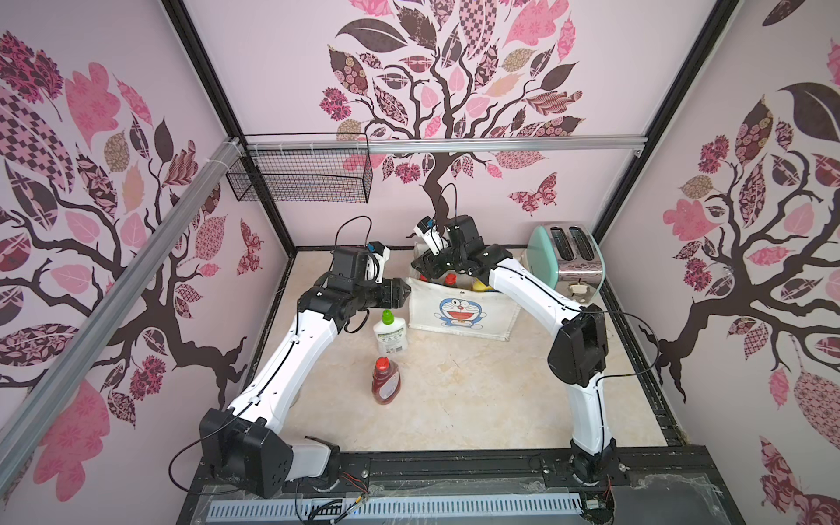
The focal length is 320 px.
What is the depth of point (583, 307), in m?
0.555
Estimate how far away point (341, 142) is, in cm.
94.3
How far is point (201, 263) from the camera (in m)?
0.793
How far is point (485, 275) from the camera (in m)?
0.647
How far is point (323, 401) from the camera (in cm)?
87.0
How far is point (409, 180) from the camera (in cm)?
107.2
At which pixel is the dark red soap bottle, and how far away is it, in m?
(386, 381), 0.774 m
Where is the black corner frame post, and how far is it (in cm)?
(237, 132), 88.9 cm
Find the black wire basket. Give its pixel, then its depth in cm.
(338, 163), 95.9 cm
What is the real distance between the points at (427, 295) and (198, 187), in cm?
61.2
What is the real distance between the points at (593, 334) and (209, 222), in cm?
92.7
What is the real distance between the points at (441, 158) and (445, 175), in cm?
6.4
